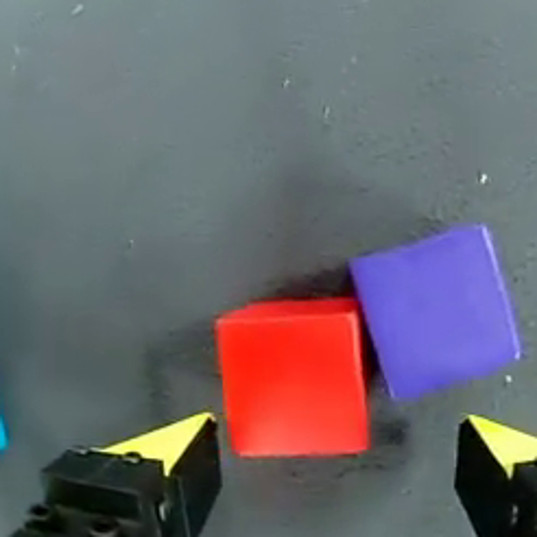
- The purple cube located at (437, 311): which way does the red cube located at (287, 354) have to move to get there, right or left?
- Right
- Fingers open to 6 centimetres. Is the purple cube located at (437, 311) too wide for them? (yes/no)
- No
